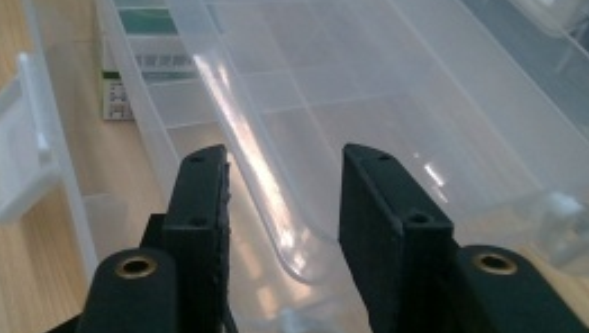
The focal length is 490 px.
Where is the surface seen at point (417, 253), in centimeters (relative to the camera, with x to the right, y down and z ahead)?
(1.8, 1.3, 7.8)

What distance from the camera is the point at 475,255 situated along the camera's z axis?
2.97 inches

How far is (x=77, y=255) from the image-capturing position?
0.271 meters

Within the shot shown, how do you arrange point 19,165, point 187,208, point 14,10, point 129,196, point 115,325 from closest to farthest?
point 115,325
point 187,208
point 19,165
point 129,196
point 14,10

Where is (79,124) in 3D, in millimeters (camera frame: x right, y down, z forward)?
(-149, -29, 325)

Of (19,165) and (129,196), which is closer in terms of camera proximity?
(19,165)

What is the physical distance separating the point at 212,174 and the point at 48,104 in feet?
0.493

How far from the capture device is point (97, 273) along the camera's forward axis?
0.066m

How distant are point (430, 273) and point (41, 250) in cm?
25.2

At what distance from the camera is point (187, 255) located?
0.074 m

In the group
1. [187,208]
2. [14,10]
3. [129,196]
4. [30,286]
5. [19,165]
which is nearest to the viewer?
[187,208]

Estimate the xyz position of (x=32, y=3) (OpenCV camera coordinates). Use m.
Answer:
(-0.138, -0.086, 0.242)

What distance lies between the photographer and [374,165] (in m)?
0.097

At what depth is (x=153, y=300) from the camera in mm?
61

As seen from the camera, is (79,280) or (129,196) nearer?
(79,280)

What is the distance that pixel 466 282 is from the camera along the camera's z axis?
0.070m

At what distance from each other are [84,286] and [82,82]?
16.1cm

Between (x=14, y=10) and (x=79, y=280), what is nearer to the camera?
(x=79, y=280)

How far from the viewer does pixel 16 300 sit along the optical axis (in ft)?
0.807

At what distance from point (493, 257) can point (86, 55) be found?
1.188 feet

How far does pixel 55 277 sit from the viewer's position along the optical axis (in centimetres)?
26.0

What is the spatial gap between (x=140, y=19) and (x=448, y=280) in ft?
0.882

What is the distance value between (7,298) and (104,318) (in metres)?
0.234
